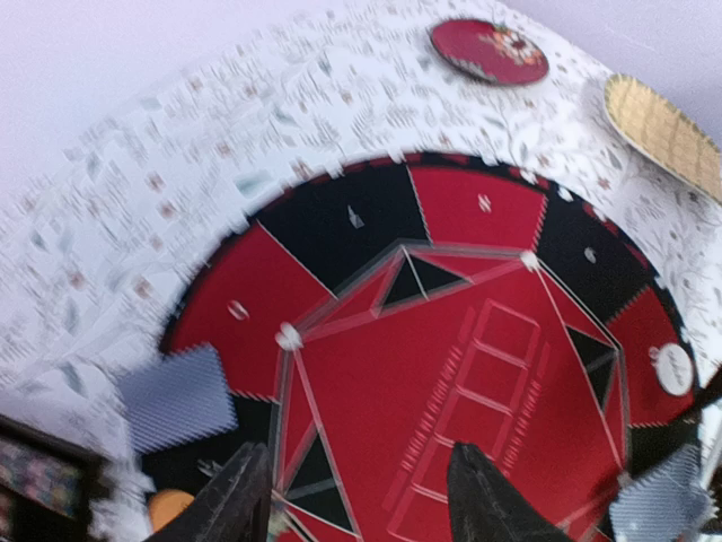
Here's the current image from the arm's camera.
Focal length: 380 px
### Guess how far point (490,404) is from the lens. Answer in cm.
I'd say 25.0 cm.

### Guess how far point (306,75) is from the lens. Answer in cm.
I'd say 39.7 cm.

### Guess how far the white disc seen at (674,368) is from the lens. Answer in cm.
I'd say 25.7 cm.

### Guess how far point (280,387) is from the lens. Answer in cm.
I'd say 25.2 cm.

### Guess how far point (56,112) is from the lens. Answer in cm.
I'd say 30.6 cm.

### Guess how far point (299,184) is from the lens. Answer in cm.
I'd say 32.5 cm.

